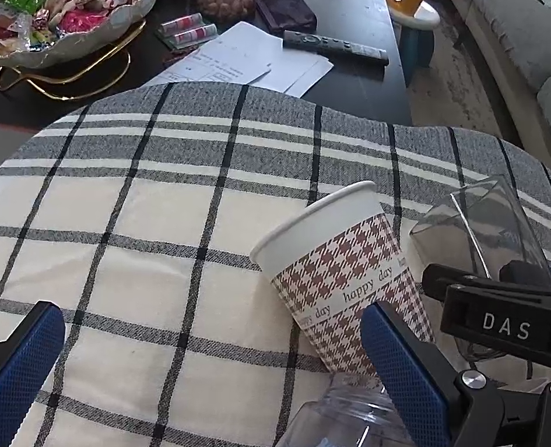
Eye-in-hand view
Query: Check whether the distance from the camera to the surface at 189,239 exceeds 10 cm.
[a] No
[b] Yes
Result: [b]
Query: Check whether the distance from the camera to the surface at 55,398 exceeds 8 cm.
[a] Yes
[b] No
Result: [a]
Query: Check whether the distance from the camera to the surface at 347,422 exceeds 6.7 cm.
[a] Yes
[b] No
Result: [a]
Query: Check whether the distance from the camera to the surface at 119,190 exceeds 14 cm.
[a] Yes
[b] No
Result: [a]
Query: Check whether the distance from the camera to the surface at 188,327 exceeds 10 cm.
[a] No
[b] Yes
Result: [b]
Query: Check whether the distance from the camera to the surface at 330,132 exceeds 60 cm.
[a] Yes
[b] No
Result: [b]
